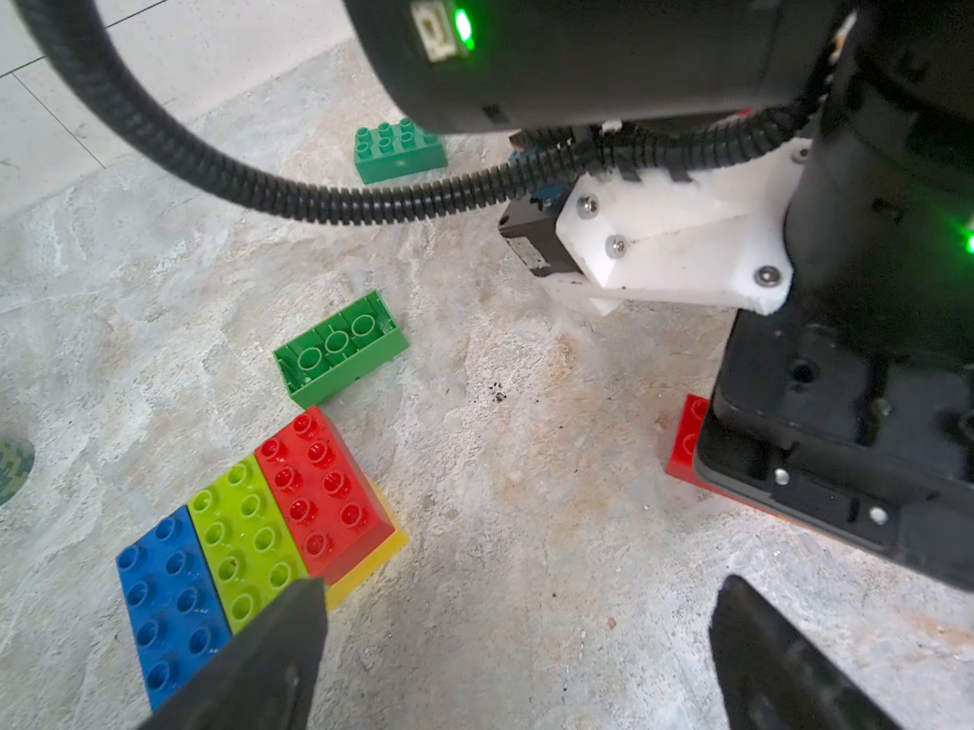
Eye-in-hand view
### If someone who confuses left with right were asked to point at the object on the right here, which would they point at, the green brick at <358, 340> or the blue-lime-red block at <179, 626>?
the blue-lime-red block

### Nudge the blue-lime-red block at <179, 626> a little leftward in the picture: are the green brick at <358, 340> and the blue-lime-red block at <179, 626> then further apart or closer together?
further apart

